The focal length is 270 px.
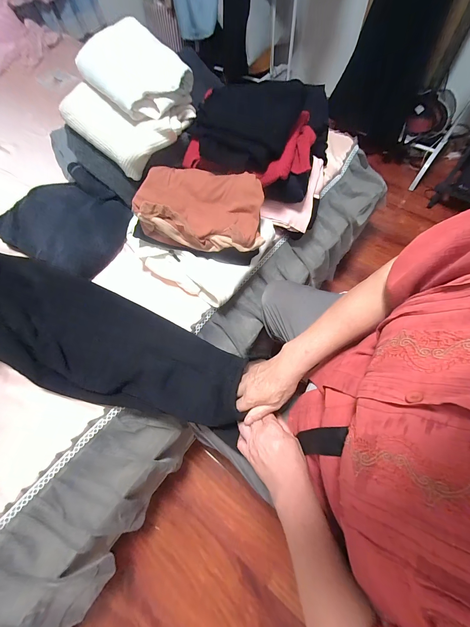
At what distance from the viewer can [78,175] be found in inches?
29.20

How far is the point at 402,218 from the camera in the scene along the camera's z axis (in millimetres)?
1354

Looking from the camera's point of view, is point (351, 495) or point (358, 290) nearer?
point (351, 495)

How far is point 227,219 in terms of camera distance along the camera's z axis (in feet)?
2.058

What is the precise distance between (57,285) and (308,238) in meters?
0.670

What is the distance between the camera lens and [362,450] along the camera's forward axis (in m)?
0.235

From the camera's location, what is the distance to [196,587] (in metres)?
0.736

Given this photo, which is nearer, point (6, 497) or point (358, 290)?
point (358, 290)

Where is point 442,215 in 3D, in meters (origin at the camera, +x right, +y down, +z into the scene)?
(1.027, -0.486, 1.330)

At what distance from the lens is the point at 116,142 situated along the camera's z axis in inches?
25.53

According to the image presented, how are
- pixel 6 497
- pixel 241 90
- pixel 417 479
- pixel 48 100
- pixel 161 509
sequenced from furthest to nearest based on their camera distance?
pixel 48 100
pixel 161 509
pixel 241 90
pixel 6 497
pixel 417 479

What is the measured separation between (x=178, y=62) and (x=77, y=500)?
38.96 inches

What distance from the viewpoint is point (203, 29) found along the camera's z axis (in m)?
1.511

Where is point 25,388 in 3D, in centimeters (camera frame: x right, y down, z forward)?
(-44.9, 16.0, 57.8)

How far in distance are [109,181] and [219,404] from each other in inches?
25.45

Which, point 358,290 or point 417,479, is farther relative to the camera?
point 358,290

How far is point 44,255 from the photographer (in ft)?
2.246

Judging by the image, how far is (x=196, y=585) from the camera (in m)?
0.739

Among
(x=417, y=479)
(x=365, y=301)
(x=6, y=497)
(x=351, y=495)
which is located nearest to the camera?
(x=417, y=479)

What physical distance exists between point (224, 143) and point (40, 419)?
0.734 metres

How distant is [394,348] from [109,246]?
0.703 meters

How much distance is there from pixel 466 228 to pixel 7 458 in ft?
2.669

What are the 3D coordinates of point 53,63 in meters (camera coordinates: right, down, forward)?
(-0.866, -1.193, 1.283)
